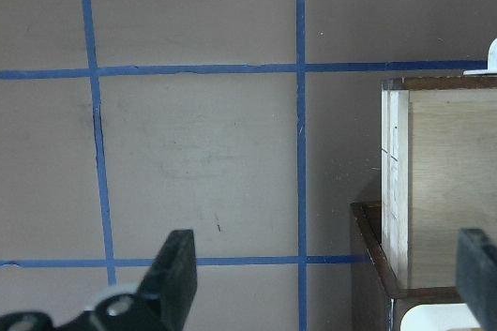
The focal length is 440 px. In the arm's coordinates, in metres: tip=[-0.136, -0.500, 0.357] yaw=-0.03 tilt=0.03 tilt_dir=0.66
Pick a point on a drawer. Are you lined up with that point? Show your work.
Drawer: pixel (493, 174)
Where the gripper would land: (303, 104)
Gap right in the picture: about 0.168 m
Gap up in the picture: about -0.050 m
Picture right, in the arm's axes = (cos(yaw), sin(yaw)) = (cos(-0.03), sin(-0.03)) = (1.000, -0.030)
Picture up, in the arm's axes = (-sin(yaw), cos(yaw)) = (0.030, 1.000)
Move = gap right * picture right + gap up * picture up = 0.168 * (1.000, -0.030) + (-0.050) * (0.030, 1.000) = (0.167, -0.055) m
Target = tip + move = (-0.136, -0.500) + (0.167, -0.055) = (0.031, -0.555) m
Distance to move = sqrt(0.167^2 + (-0.055)^2) = 0.176 m
Lined up (within 0.02 m)? 0.176 >= 0.02, so no
